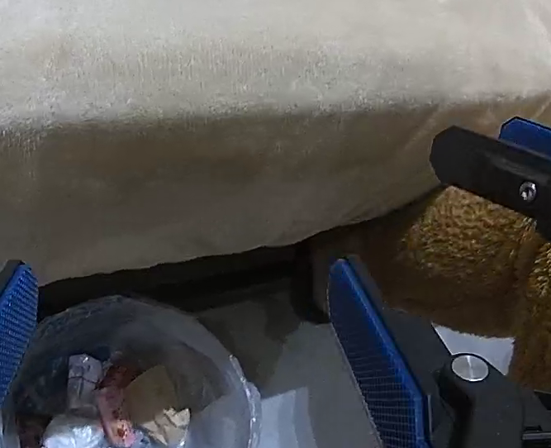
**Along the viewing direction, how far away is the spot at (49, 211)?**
It's about 235 millimeters away.

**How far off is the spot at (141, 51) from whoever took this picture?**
215 millimeters.

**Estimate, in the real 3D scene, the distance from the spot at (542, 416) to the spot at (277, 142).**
Somewhere around 216 millimeters.

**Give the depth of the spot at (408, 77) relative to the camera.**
The depth is 306 millimeters.

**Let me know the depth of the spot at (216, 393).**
It's roughly 524 millimeters from the lens.

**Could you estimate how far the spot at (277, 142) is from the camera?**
Somewhere near 275 millimeters.

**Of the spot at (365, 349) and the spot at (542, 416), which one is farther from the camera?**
The farther one is the spot at (365, 349).

